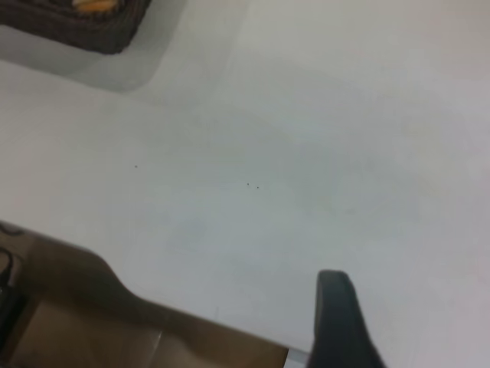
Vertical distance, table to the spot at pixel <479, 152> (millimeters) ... 0
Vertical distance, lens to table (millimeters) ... 410
